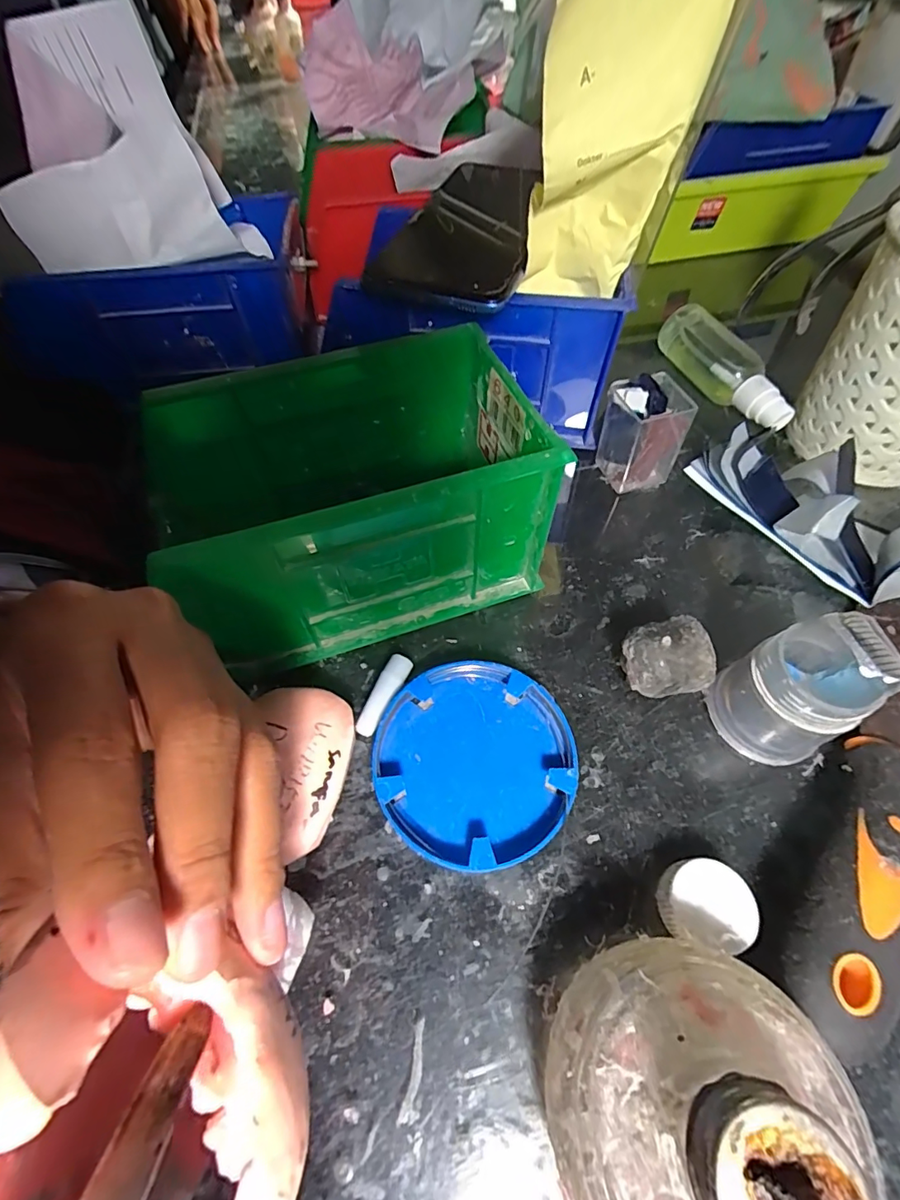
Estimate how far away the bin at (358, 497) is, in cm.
22.8
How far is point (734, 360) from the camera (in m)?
0.309
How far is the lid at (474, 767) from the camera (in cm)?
20.3
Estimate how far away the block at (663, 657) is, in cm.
21.4
